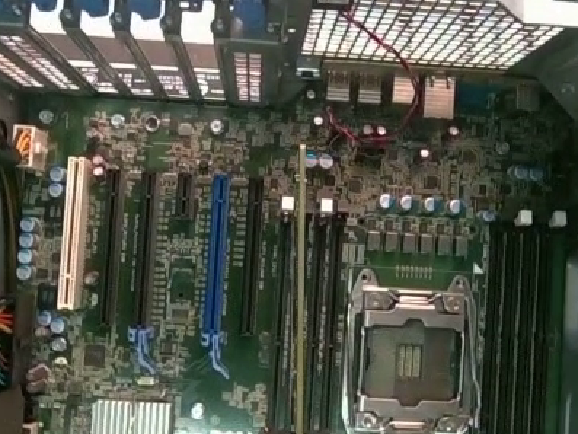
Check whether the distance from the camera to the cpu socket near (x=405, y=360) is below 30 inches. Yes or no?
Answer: yes
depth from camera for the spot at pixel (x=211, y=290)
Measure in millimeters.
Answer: 330 millimeters
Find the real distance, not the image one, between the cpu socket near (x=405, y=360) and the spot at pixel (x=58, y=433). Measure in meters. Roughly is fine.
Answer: 0.21 meters
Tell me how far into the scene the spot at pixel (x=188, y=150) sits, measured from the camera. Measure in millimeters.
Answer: 338 millimeters
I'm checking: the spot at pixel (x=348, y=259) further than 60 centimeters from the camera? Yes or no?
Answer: no
